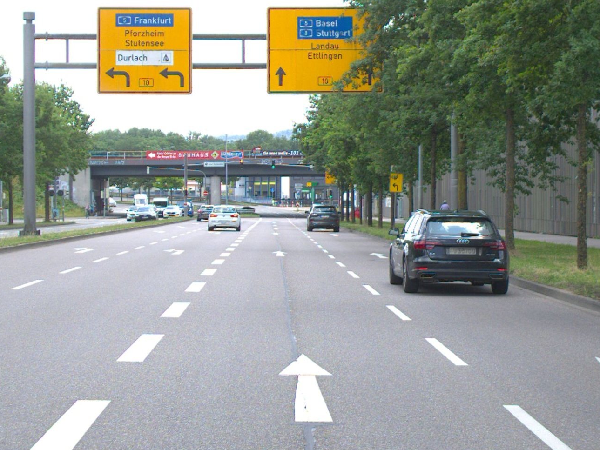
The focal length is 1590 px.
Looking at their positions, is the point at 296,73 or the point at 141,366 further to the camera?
the point at 296,73

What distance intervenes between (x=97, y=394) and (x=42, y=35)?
143ft

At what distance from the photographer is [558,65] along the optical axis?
33764 mm

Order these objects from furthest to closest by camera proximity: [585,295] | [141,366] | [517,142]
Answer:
[517,142], [585,295], [141,366]

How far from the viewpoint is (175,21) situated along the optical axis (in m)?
54.5

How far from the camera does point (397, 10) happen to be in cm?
4835

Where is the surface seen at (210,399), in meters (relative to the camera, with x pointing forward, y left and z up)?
(12.11, 0.68, -1.31)

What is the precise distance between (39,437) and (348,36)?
45355 millimetres

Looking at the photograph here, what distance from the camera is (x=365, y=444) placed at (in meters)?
9.84

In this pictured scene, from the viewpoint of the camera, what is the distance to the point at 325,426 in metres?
10.8

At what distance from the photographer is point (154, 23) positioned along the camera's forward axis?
54.5 m

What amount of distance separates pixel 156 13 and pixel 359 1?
8.09 meters

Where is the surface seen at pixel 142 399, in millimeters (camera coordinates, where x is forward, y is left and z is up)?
(11989, 1185, -1307)

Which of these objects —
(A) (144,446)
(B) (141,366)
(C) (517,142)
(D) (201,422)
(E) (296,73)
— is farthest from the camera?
(E) (296,73)

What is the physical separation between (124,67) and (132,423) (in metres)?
44.5

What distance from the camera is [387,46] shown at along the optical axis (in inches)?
2152

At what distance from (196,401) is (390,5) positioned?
3720cm

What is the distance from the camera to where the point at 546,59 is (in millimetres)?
31495

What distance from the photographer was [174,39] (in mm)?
54565

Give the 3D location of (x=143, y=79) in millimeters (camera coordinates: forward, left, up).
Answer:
(54635, 5375, 4960)

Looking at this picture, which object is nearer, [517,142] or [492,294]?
[492,294]

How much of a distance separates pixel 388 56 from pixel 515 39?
862 inches

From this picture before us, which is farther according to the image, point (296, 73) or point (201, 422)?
point (296, 73)
